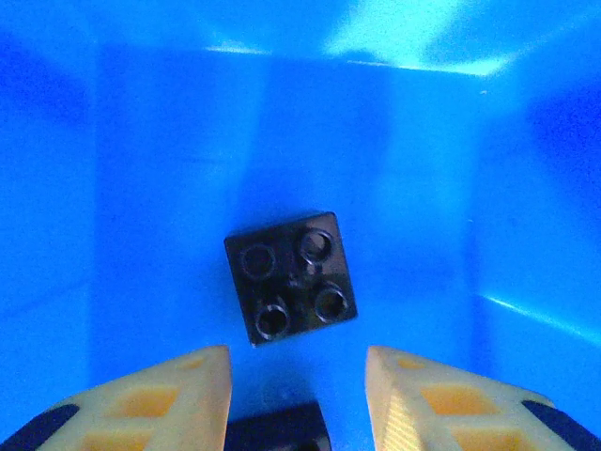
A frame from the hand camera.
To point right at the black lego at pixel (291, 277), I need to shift 0.2 cm to the left and 1.7 cm up.
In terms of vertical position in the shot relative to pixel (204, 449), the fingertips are further up.
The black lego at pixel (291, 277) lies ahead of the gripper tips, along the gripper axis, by 1.5 cm.
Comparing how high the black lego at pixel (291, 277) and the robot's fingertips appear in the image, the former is higher.
